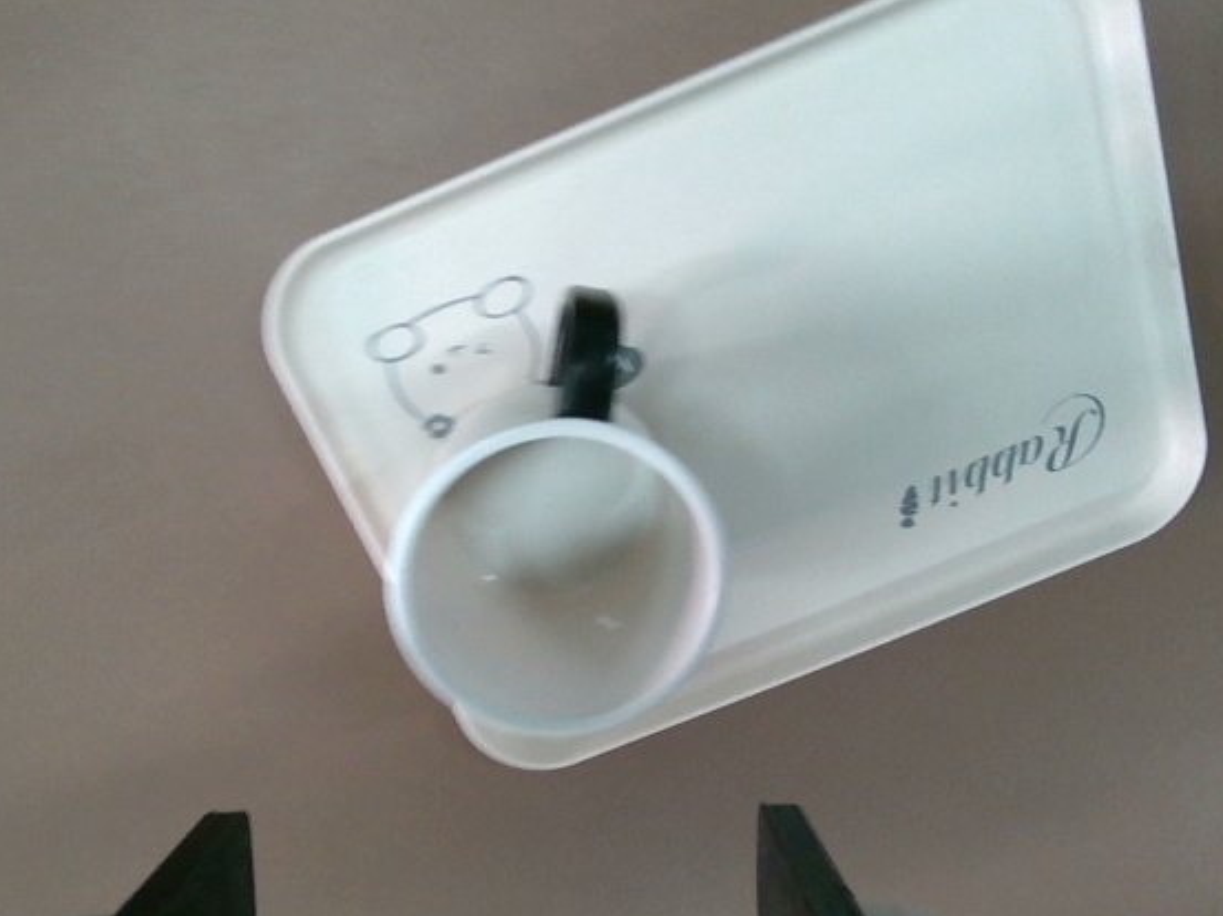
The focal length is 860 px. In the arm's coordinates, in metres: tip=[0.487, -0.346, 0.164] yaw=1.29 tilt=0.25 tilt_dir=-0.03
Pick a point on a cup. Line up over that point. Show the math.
Cup: at (553, 560)
Going straight down, the gripper lands at: (508, 528)
Error right in the picture: about 0.017 m
Error up in the picture: about -0.014 m
Picture right, in the arm's axes = (cos(yaw), sin(yaw)) = (cos(1.29), sin(1.29)) = (0.277, 0.961)
Picture up, in the arm's axes = (-sin(yaw), cos(yaw)) = (-0.961, 0.277)
Move = error right * picture right + error up * picture up = 0.017 * (0.277, 0.961) + (-0.014) * (-0.961, 0.277) = (0.018, 0.012) m
Goal = tip + move = (0.487, -0.346) + (0.018, 0.012) = (0.505, -0.334) m
Distance to move = sqrt(0.018^2 + 0.012^2) = 0.022 m
Already lined up (within 0.02 m)? 0.022 >= 0.02, so no
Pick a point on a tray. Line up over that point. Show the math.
Tray: at (883, 244)
Going straight down, the gripper lands at: (508, 528)
Error right in the picture: about 0.136 m
Error up in the picture: about 0.100 m
Picture right, in the arm's axes = (cos(yaw), sin(yaw)) = (cos(1.29), sin(1.29)) = (0.277, 0.961)
Picture up, in the arm's axes = (-sin(yaw), cos(yaw)) = (-0.961, 0.277)
Move = error right * picture right + error up * picture up = 0.136 * (0.277, 0.961) + 0.100 * (-0.961, 0.277) = (-0.058, 0.158) m
Goal = tip + move = (0.487, -0.346) + (-0.058, 0.158) = (0.429, -0.188) m
Distance to move = sqrt((-0.058)^2 + 0.158^2) = 0.168 m
Already lined up (within 0.02 m)? 0.168 >= 0.02, so no
